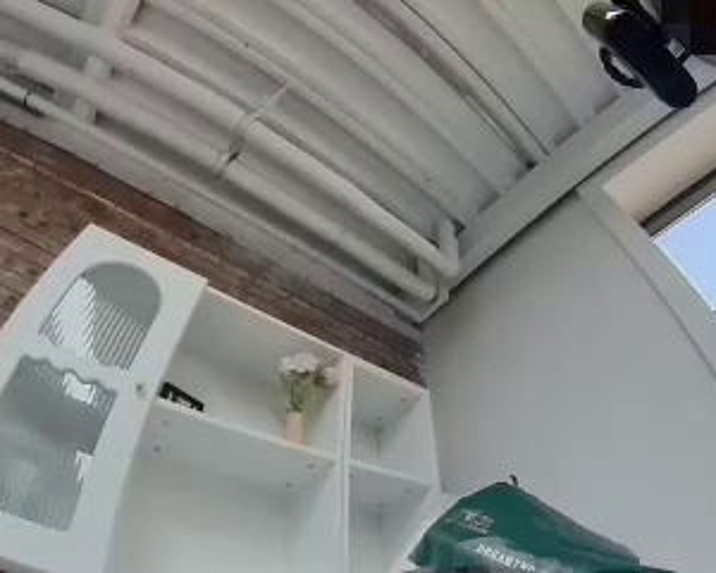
the point at <335, 483> distance from viewpoint:
28.3 inches
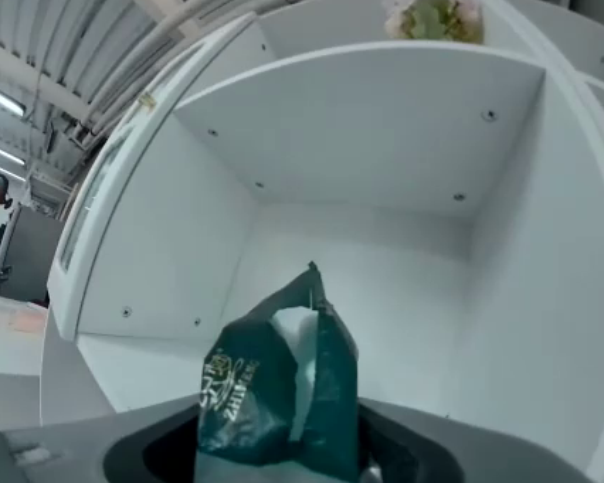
the point at <237, 224> distance from viewpoint:
15.8 inches
